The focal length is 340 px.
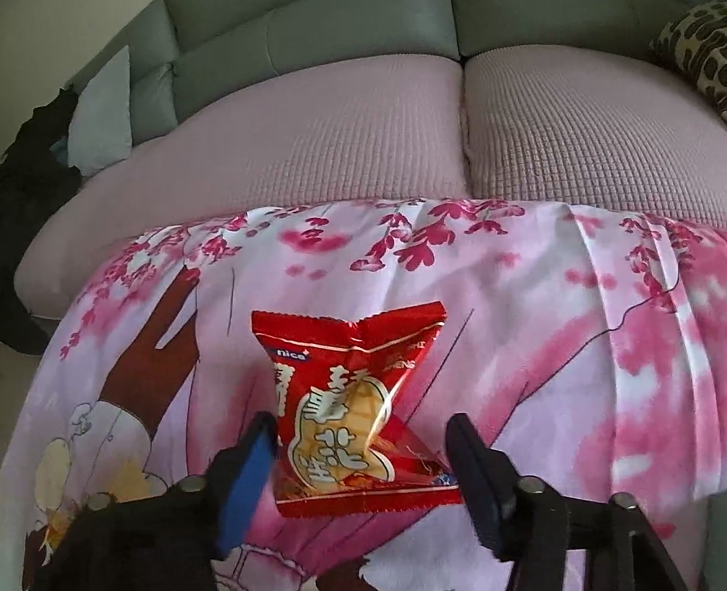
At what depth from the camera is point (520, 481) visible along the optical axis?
67 mm

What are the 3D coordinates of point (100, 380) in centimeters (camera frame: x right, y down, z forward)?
(-18.1, 5.3, 17.6)

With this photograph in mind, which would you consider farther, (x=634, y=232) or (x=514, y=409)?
(x=634, y=232)

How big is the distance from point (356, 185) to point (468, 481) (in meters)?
0.239

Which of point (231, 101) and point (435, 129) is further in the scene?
point (231, 101)

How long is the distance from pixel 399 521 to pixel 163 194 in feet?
1.493

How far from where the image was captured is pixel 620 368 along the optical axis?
0.109 m

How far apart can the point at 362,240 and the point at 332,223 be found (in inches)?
1.29

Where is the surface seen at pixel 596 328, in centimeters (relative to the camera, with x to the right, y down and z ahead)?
(10.2, 1.2, 12.3)

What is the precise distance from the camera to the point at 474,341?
137 millimetres

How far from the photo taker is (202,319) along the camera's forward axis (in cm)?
18.1

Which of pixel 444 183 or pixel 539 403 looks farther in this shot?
pixel 444 183

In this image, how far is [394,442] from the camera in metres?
0.087

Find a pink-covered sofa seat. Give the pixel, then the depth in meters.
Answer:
[463, 131], 0.342 meters

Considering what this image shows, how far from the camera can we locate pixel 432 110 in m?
0.359

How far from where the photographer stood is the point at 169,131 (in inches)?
31.47

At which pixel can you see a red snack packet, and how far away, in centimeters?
[352,408], 8.9 centimeters

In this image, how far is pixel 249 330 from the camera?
0.166 meters

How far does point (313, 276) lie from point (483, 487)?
13.9 centimetres
